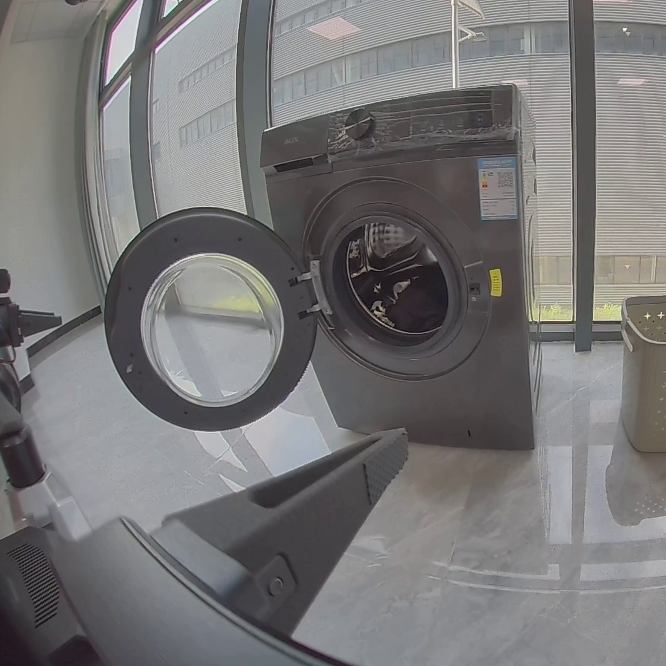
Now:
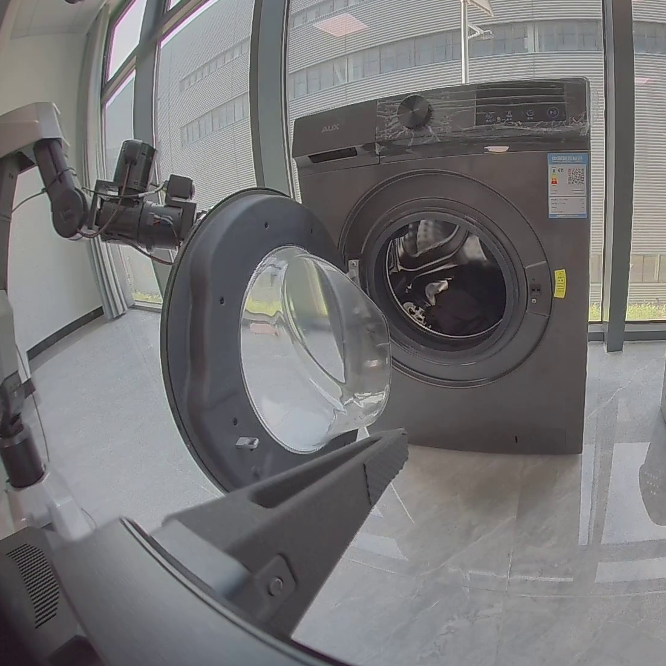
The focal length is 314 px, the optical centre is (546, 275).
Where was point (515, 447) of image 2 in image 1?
[470, 441]
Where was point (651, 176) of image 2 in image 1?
[617, 177]
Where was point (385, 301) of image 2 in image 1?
[345, 300]
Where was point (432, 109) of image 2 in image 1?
[375, 120]
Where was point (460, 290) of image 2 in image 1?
[417, 288]
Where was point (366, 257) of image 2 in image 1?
[325, 259]
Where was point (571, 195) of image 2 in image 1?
[501, 198]
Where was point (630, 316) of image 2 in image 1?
[599, 316]
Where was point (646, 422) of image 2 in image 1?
[611, 421]
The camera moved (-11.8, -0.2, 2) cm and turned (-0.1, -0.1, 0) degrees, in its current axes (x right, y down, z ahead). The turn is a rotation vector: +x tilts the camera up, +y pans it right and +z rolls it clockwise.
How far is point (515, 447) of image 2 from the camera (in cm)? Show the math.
In image 1: (470, 441)
Lens distortion: too large to triangulate
Depth: about 72.2 cm
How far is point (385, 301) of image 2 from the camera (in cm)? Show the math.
In image 1: (345, 300)
Lens distortion: too large to triangulate
Depth: about 63.1 cm
